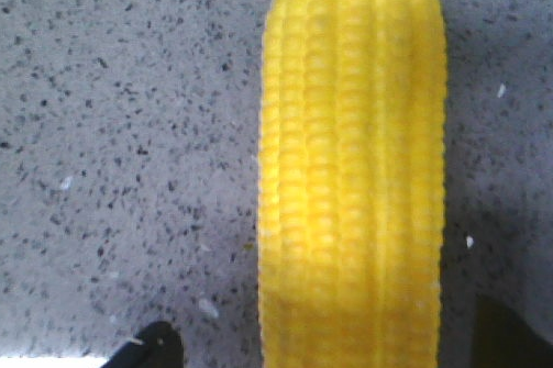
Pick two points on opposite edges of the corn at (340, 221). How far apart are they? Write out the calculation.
Real size ≈ 4.7 cm
Edges: (259, 220), (442, 224)
Apparent size = √((442 − 259)² + (224 − 220)²) = 183 px
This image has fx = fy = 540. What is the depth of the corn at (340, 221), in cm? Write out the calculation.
Distance from the camera = focal length × real size / apparent size = 540 × 4.7 / 183 = 13.9 cm
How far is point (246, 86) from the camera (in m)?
0.17
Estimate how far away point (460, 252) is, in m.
0.18
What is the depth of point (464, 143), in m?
0.18
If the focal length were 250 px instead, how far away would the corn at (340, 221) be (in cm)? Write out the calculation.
Distance from the camera = focal length × real size / apparent size = 250 × 4.7 / 183 = 6.4 cm
